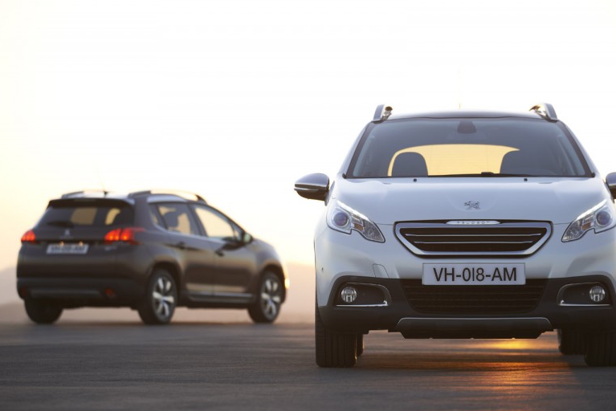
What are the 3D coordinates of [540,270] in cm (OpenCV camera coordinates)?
(159, 45, 1858)

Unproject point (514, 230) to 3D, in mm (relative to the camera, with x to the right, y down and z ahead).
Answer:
(1423, 174, 18740)

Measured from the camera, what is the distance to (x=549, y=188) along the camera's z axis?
19.6 m

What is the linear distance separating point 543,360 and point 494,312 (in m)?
3.85

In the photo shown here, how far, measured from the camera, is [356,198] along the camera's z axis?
19.5 m

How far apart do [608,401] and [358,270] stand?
4231 mm

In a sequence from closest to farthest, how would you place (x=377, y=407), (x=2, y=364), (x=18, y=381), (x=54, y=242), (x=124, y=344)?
(x=377, y=407), (x=18, y=381), (x=2, y=364), (x=124, y=344), (x=54, y=242)

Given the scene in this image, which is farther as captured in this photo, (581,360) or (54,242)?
(54,242)

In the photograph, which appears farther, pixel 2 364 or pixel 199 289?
pixel 199 289

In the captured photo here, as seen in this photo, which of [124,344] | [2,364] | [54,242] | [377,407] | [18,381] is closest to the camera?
[377,407]

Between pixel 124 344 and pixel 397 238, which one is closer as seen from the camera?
pixel 397 238

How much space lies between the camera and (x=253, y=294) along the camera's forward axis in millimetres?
40997

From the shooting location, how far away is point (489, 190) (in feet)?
63.7

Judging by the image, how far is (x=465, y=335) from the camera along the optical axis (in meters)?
19.0

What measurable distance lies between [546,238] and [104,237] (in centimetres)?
1760

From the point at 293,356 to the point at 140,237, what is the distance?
1325 cm

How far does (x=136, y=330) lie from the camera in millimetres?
33336

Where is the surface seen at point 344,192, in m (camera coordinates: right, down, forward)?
(0.27, -0.10, 19.99)

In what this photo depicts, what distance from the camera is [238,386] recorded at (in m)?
16.7

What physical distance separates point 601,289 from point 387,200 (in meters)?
1.63

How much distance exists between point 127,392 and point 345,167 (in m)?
5.71

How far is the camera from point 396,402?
1468 cm

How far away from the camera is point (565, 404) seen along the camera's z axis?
1447 centimetres
